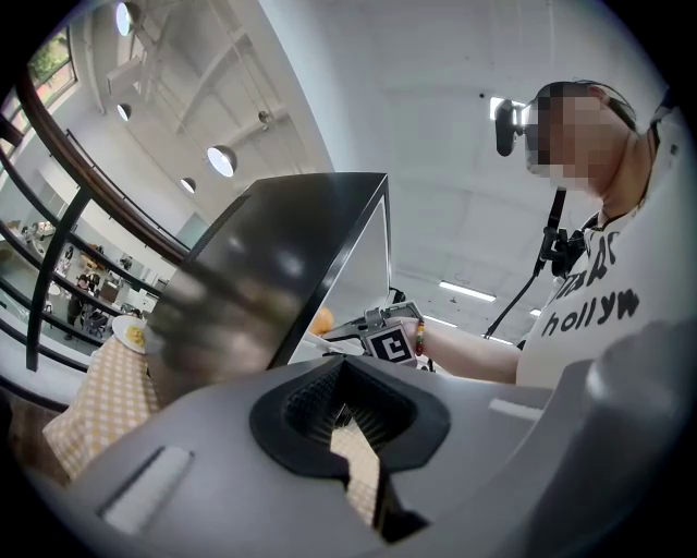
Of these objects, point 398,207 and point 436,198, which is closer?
point 436,198

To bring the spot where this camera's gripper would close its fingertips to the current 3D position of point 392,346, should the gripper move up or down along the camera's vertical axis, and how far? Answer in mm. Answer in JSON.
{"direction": "down", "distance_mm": 35}

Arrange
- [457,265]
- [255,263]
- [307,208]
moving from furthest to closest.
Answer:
[457,265]
[307,208]
[255,263]

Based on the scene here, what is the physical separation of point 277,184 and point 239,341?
0.29 m

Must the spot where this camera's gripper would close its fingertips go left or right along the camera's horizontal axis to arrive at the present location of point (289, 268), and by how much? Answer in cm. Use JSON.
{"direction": "left", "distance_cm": 6.7}

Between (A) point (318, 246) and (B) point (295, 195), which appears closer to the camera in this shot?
(A) point (318, 246)

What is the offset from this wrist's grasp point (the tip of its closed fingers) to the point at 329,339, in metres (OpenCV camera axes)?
(-0.041, 0.064, 0.188)

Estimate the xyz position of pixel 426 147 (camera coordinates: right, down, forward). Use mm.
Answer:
(1077, -1761, 1759)

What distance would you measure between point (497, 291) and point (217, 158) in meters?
5.88

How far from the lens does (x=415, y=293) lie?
510.6 centimetres

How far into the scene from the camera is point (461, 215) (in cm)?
235.4

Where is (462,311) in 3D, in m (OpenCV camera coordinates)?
(3.668, 1.078, 4.549)

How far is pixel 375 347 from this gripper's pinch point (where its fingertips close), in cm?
10.5

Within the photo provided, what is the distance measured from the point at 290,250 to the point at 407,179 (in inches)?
111.53

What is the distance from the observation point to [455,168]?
5.893 ft

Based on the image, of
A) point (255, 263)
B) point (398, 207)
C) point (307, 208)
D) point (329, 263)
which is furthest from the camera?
point (398, 207)

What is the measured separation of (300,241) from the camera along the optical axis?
0.594ft

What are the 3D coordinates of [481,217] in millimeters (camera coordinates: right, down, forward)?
(2219, -987, 2169)

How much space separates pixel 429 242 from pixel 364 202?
3.51 metres

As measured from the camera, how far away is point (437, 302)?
4.94 meters

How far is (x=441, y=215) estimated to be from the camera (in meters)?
2.55

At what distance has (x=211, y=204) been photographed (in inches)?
120.95

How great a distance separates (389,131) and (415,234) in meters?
2.02

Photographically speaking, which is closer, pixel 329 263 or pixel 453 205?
pixel 329 263

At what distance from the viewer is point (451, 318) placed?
5.13 meters

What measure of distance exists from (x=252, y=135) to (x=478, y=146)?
384.2 cm

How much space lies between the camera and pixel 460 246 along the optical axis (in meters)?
2.88
